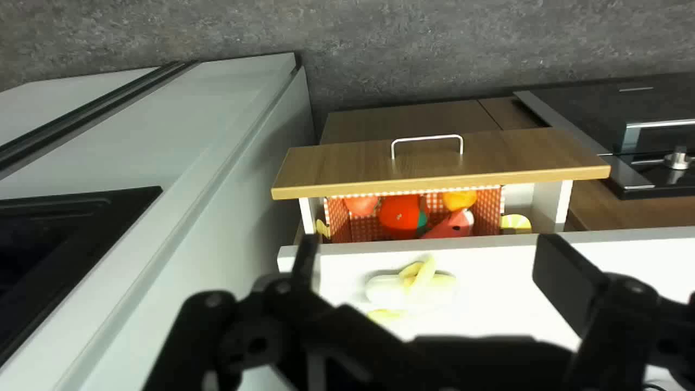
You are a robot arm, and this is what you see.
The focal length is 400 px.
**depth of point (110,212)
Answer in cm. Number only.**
40.2

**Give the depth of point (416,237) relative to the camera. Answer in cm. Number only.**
62.6

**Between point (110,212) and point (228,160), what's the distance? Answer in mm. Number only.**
239

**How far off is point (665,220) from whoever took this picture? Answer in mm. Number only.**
564

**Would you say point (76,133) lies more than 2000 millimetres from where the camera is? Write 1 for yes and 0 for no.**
0

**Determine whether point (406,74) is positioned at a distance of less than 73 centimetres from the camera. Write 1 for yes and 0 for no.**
0

